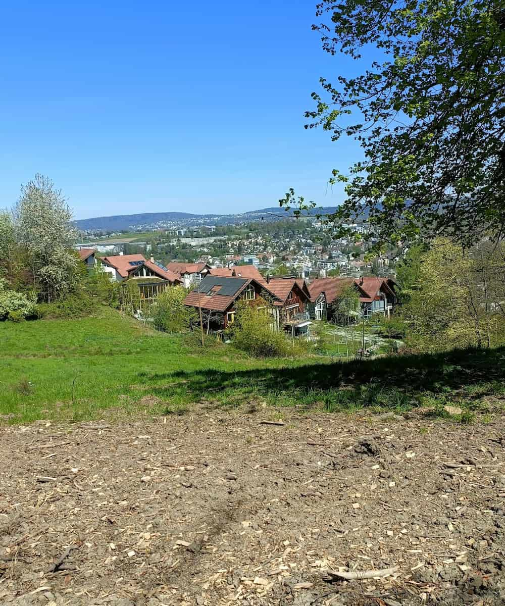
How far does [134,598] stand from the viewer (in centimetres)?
332

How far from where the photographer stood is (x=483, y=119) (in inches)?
273

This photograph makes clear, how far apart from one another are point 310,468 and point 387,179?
4.01 metres

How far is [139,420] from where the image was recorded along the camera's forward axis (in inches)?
284

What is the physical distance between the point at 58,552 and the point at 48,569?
0.20 m

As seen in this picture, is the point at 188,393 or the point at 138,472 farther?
the point at 188,393

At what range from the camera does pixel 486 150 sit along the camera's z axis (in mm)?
7355

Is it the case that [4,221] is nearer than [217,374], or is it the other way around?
[217,374]

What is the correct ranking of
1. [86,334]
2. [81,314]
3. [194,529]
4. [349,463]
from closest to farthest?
[194,529] → [349,463] → [86,334] → [81,314]

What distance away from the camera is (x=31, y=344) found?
991 inches

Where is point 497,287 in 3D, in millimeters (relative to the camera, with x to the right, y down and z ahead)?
(11203, -728, 22172)

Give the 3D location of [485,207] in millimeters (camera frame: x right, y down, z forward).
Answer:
(3709, -1526, 7723)

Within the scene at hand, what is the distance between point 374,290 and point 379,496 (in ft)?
200

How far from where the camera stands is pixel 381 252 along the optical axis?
6848 mm

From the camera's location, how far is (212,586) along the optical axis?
3381 mm

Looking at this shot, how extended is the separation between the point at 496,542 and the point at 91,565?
120 inches

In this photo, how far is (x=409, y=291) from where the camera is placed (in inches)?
1172

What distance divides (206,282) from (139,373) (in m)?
35.5

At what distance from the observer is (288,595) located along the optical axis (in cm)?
326

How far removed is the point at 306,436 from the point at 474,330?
70.0ft

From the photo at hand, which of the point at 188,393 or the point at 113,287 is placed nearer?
the point at 188,393

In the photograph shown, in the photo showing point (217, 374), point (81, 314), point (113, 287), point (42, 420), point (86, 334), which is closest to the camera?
point (42, 420)

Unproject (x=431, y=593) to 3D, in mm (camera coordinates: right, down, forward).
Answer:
(1175, 1907, 3178)
